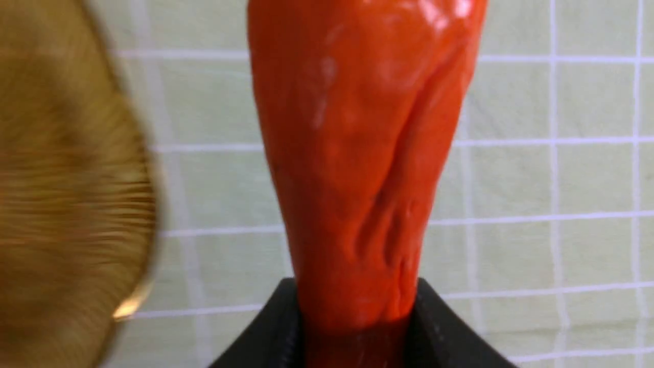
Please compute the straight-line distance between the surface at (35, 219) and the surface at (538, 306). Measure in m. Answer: 0.236 m
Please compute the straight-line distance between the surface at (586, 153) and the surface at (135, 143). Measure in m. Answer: 0.206 m
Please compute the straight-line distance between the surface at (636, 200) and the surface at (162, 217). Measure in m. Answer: 0.231 m
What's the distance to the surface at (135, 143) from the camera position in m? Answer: 0.186 m
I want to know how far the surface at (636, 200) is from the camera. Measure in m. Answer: 0.239 m
